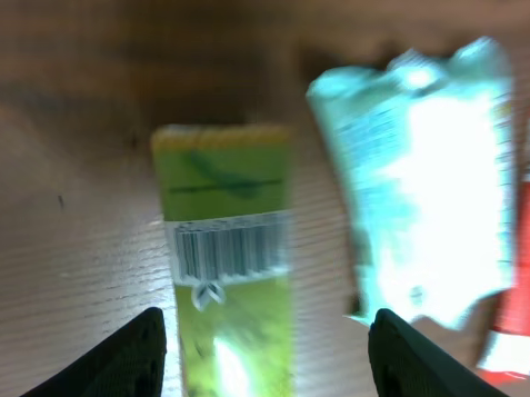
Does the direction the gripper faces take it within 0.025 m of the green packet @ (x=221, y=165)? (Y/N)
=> N
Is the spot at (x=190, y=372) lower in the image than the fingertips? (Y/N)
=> Y
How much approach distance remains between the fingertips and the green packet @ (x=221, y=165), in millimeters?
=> about 22 mm
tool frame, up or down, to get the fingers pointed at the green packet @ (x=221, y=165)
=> up
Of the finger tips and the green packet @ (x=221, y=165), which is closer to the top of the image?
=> the green packet @ (x=221, y=165)
